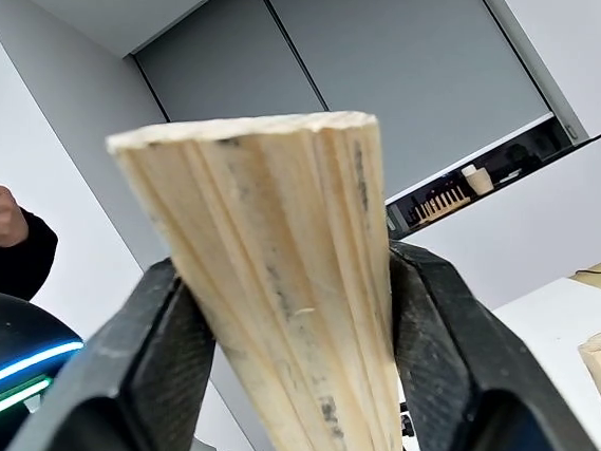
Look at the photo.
### Estimate how far from the lens the wooden bar seen at (290, 344) is. (Unit: millimeters)
71 millimeters.

### Depth reading at the point at (378, 274) (millimeters)?
Approximately 69 millimeters.

### what is distance of the point at (352, 273) to the camera
(Unit: millimeters)
Maybe 65 millimeters.

### What is the Euclidean distance between the wooden bar seen at (290, 344) and the point at (259, 279) (millimeters)?
Roughly 18 millimeters.

